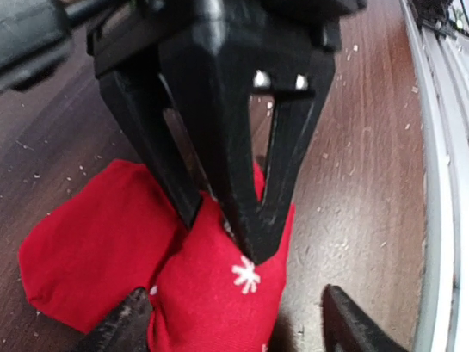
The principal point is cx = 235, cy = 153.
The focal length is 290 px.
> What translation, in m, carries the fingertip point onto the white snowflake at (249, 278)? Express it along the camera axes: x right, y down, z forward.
(0.004, -0.012, -0.005)
